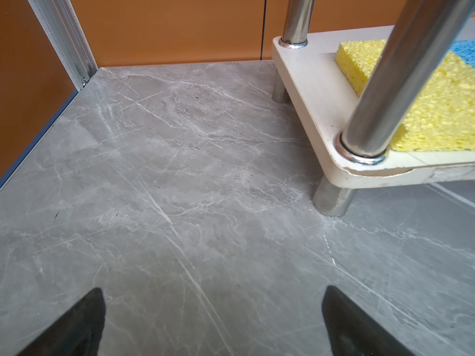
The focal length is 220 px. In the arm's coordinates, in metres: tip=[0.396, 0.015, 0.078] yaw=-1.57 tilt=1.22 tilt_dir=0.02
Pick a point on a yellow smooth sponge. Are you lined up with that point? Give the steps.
Yellow smooth sponge: at (465, 114)
Where the gripper would land, going straight down: (218, 334)
Error right in the image ≈ 0.151 m
Error up in the image ≈ 0.083 m
Image right, in the arm's axes = (cos(yaw), sin(yaw)) = (cos(-1.57), sin(-1.57)) = (0.001, -1.000)
Image up, in the arm's axes = (-sin(yaw), cos(yaw)) = (1.000, 0.001)
Move = error right * image right + error up * image up = 0.151 * (0.001, -1.000) + 0.083 * (1.000, 0.001) = (0.083, -0.151) m
New position = tip + move = (0.396, 0.015) + (0.083, -0.151) = (0.479, -0.136) m
Distance to move = sqrt(0.083^2 + (-0.151)^2) = 0.172 m
Lined up (within 0.02 m)? 0.172 >= 0.02, so no
